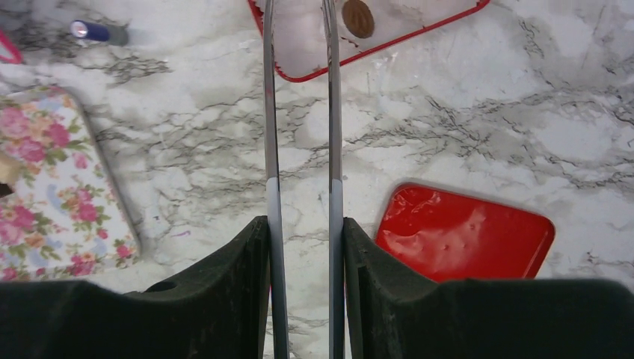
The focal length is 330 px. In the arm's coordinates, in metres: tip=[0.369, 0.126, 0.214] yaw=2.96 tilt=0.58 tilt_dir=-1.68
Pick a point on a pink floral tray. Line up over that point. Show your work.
Pink floral tray: at (66, 235)
Going straight down, the gripper lands at: (323, 144)
Gap right in the picture ≈ -0.312 m
Gap up in the picture ≈ -0.110 m
Picture right, in the arm's axes = (cos(yaw), sin(yaw)) = (cos(2.96), sin(2.96)) = (-0.984, 0.181)
Picture up, in the arm's axes = (-sin(yaw), cos(yaw)) = (-0.181, -0.984)
Move = gap right · picture right + gap up · picture up = -0.312 · (-0.984, 0.181) + (-0.110) · (-0.181, -0.984) = (0.327, 0.052) m
New position = tip + move = (0.369, 0.126) + (0.327, 0.052) = (0.696, 0.178) m
Distance to move = √(0.327² + 0.052²) = 0.331 m
Lined up already (within 0.02 m)? 0.331 ≥ 0.02, so no
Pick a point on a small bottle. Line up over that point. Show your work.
Small bottle: at (108, 34)
Going straight down, the gripper lands at: (323, 144)
Gap right in the picture ≈ -0.192 m
Gap up in the picture ≈ 0.107 m
Picture right, in the arm's axes = (cos(yaw), sin(yaw)) = (cos(2.96), sin(2.96)) = (-0.984, 0.181)
Picture up, in the arm's axes = (-sin(yaw), cos(yaw)) = (-0.181, -0.984)
Move = gap right · picture right + gap up · picture up = -0.192 · (-0.984, 0.181) + 0.107 · (-0.181, -0.984) = (0.170, -0.140) m
New position = tip + move = (0.369, 0.126) + (0.170, -0.140) = (0.539, -0.014) m
Distance to move = √(0.170² + (-0.140)²) = 0.220 m
Lined up already (within 0.02 m)? 0.220 ≥ 0.02, so no
